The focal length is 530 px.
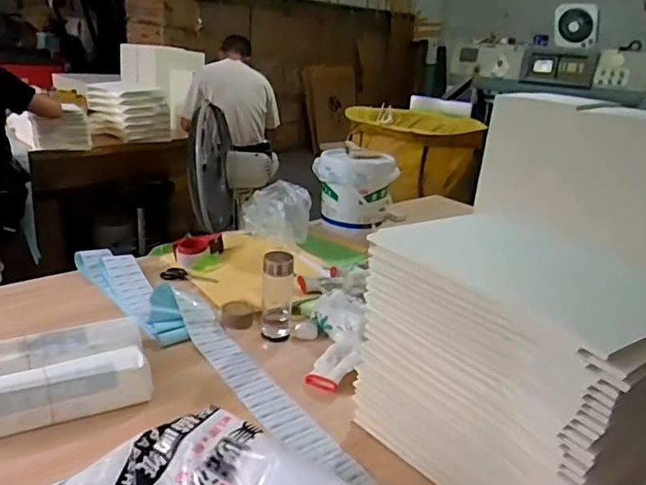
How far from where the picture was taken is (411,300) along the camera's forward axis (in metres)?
0.748

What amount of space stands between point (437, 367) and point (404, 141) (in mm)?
2041

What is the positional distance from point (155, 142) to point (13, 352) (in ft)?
6.325

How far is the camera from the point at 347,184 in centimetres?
161.7

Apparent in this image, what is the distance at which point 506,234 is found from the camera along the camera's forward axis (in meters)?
1.567

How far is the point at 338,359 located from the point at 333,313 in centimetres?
13.6

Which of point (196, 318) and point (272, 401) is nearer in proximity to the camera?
point (272, 401)

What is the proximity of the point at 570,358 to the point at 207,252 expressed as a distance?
101.7cm

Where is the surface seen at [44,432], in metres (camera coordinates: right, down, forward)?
(-0.440, 0.300, 0.824)

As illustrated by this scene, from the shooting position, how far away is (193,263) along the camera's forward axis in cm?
137.6

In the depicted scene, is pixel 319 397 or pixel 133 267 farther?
pixel 133 267

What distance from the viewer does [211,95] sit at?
2.620m

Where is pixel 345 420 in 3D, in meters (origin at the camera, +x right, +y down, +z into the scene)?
(0.038, 0.307, 0.911)

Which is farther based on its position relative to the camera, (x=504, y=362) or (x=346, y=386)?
(x=346, y=386)

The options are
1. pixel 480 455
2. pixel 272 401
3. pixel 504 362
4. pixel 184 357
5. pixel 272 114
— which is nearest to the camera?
pixel 504 362

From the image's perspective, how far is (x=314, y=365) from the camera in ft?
3.376

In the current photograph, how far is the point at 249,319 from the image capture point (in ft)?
3.802

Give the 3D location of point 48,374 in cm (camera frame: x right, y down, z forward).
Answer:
(-43.6, 20.9, 82.8)

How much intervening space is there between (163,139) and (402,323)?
2.202m

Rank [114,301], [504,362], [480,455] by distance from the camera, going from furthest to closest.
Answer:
[114,301]
[480,455]
[504,362]

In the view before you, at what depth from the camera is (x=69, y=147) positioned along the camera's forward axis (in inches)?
97.48

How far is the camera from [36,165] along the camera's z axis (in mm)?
2452

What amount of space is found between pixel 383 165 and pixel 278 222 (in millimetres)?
432
